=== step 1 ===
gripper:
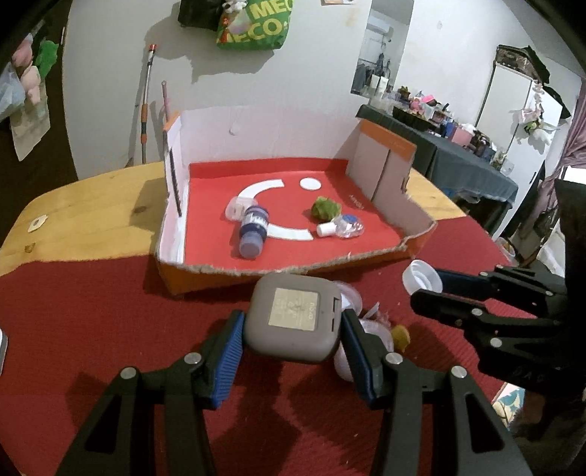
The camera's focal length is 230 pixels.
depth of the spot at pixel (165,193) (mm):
295
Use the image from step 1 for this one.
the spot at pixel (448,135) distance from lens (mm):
1171
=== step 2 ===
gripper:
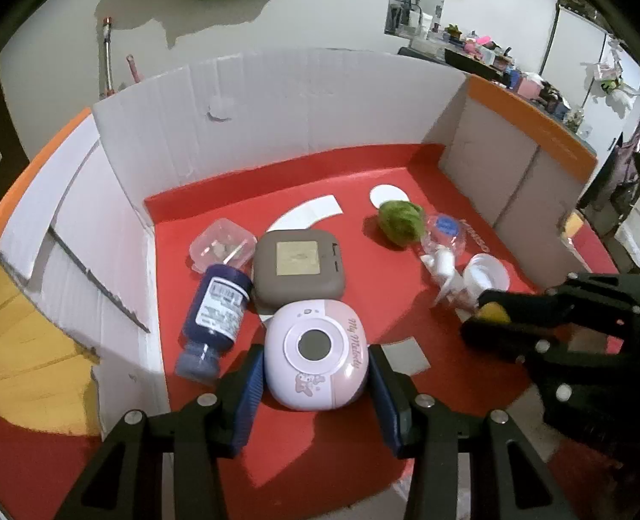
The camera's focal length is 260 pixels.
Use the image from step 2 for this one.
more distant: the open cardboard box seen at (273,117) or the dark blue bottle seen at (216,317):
open cardboard box
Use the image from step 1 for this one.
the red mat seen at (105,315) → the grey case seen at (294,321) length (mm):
176
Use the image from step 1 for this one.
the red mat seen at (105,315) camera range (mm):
146
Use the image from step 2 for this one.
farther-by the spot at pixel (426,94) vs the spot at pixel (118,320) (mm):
65
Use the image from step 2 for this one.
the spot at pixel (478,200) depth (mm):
199
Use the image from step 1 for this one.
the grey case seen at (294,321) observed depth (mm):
105
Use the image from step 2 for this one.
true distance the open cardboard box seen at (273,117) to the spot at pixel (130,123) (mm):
91
